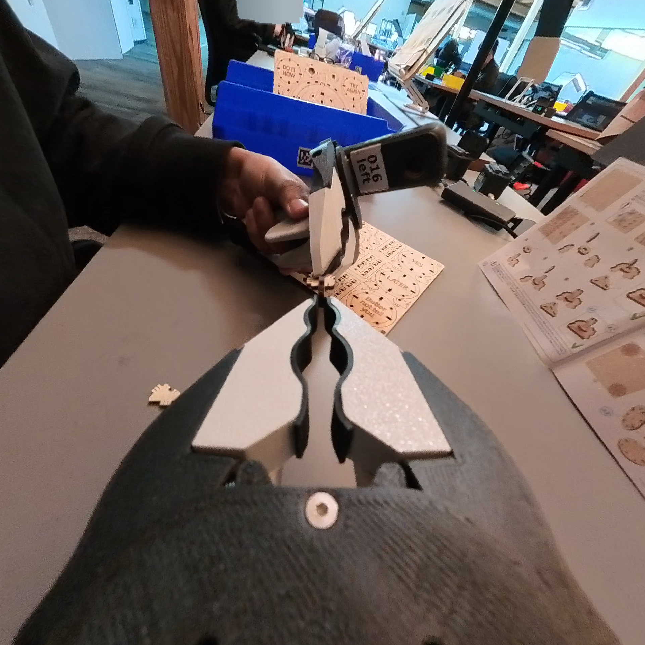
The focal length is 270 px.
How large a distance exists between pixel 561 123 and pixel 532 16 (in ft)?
16.64

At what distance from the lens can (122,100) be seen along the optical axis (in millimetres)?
2621

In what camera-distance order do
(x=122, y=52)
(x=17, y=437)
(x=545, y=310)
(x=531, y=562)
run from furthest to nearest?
(x=122, y=52) → (x=545, y=310) → (x=17, y=437) → (x=531, y=562)

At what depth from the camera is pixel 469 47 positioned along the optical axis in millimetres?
4264

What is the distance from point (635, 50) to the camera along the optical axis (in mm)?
3825

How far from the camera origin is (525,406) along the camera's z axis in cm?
23.7

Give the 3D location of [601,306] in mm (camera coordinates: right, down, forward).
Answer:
(265, -14, 259)

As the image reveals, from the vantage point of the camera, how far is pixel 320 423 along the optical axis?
7.38 inches

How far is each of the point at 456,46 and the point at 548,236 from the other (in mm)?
5222

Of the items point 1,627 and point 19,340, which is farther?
point 19,340

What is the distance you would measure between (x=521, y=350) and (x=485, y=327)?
1.60 inches

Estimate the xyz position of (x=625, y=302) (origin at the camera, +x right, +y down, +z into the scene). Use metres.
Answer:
(0.273, -0.017, 0.245)

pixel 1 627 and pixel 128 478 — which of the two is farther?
pixel 1 627

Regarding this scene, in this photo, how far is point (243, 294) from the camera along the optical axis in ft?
0.84

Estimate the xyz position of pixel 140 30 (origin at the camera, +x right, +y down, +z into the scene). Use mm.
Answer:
(-2888, -4620, 4321)

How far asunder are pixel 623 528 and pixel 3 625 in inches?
13.32

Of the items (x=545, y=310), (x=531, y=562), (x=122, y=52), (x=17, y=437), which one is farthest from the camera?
(x=122, y=52)

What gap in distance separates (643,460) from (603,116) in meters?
3.32

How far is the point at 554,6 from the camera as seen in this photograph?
5.932 feet

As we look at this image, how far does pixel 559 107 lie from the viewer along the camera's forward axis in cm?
369.3

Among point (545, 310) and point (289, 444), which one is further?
point (545, 310)

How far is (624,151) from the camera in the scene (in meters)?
0.30

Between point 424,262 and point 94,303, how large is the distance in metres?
0.35
